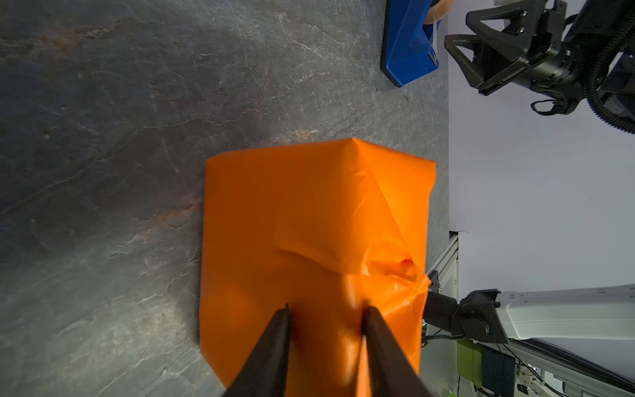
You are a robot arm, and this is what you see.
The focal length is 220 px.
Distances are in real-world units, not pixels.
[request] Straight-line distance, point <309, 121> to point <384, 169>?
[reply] 17 centimetres
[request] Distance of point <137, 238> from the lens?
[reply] 14 centimetres
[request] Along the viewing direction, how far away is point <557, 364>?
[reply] 57 centimetres
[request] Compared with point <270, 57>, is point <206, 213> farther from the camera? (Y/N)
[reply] N
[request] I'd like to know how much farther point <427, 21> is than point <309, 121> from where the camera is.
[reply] 8 centimetres
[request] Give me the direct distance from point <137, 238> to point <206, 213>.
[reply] 4 centimetres
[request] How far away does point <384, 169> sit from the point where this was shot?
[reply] 9 centimetres
